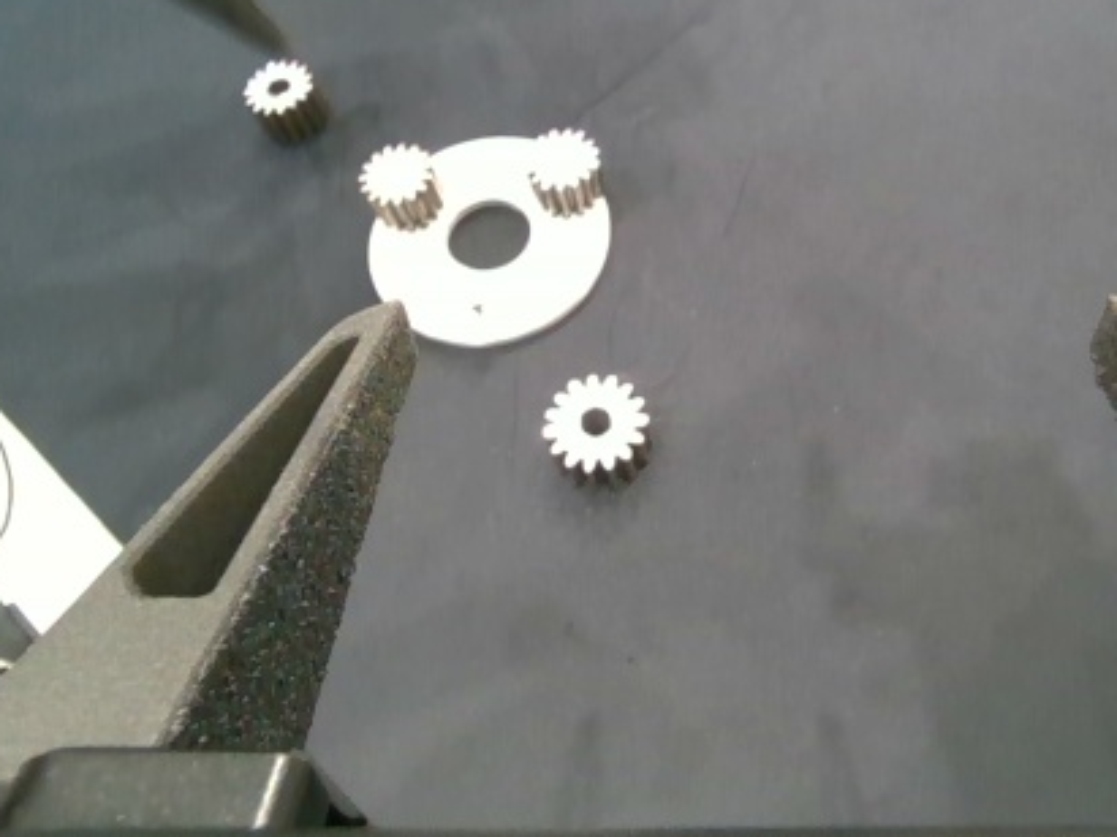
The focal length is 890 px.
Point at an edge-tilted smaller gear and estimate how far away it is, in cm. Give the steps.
Pixel: (284, 96)
Edges: (267, 67), (306, 138)
Size in pixels = √((306 - 267)² + (138 - 67)²) = 81 px
Actual size ≈ 5.0 cm
Depth = focal length · actual size / size in pixels = 890 · 5.0 / 81 = 54.9 cm
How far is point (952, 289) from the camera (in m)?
0.480
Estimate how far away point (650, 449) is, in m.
0.451
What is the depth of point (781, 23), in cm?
56.9
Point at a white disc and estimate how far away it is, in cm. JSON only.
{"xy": [476, 308], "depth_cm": 48.2}
